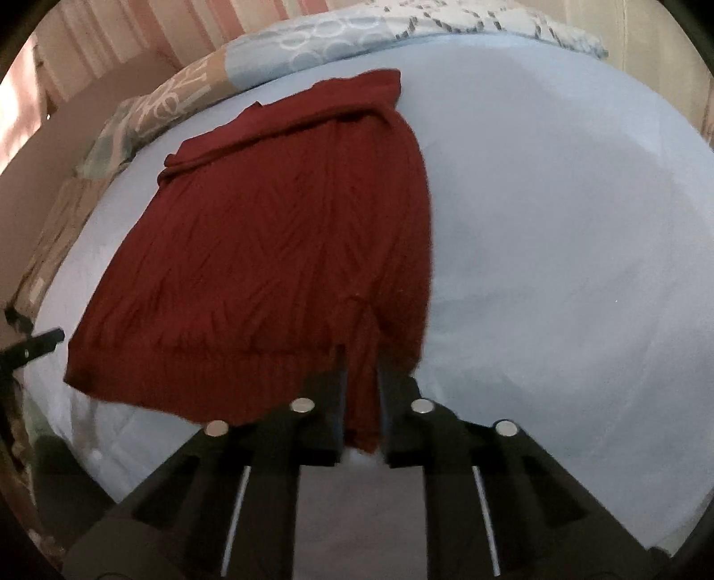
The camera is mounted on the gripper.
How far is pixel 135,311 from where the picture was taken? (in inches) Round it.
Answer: Along the camera's viewing axis, pixel 135,311 is 8 inches out.
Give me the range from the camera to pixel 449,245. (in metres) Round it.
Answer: Relative to the camera, pixel 449,245 sits at a depth of 0.18 metres.
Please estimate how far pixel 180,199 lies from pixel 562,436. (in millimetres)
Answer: The distance of pixel 180,199 from pixel 562,436 is about 455 millimetres.
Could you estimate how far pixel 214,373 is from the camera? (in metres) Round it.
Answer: Pixel 214,373 has a depth from the camera of 0.16 metres.
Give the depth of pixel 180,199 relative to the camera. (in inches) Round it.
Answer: Along the camera's viewing axis, pixel 180,199 is 12 inches out.
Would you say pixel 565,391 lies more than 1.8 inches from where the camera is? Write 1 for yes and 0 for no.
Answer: 1
